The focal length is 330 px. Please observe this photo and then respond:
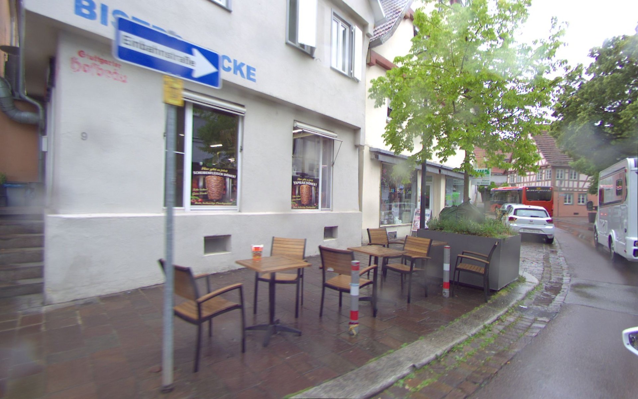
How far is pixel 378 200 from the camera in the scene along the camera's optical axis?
36.7 ft

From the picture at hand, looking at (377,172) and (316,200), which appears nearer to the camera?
(316,200)

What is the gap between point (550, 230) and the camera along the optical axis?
42.6ft

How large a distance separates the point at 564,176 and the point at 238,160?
41822 mm

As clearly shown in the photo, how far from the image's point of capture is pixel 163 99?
8.00ft

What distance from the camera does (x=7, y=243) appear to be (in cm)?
494

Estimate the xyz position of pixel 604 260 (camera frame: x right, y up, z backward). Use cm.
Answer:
(769, -153, -889)

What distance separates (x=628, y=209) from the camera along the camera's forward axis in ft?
24.3

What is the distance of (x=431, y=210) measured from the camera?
15385 mm

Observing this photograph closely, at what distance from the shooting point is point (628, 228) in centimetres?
740

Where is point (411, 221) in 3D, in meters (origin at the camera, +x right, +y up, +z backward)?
(3.59, -0.76, -13.01)

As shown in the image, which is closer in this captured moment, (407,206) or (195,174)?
(195,174)

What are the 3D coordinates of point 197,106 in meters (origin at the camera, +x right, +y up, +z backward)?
(-0.99, 0.73, -2.63)

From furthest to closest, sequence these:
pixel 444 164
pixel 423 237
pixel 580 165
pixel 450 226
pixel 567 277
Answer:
1. pixel 580 165
2. pixel 444 164
3. pixel 567 277
4. pixel 450 226
5. pixel 423 237

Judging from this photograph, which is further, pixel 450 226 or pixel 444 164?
pixel 444 164

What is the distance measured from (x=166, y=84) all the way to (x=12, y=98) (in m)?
7.27

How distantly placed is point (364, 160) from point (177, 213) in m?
6.50

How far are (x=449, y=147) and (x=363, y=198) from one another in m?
5.10

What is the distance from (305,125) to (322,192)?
188 cm

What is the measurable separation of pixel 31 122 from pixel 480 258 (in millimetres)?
9453

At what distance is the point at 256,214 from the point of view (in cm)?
673

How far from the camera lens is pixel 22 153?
719cm

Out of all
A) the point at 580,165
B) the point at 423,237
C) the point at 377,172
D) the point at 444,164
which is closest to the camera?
the point at 423,237
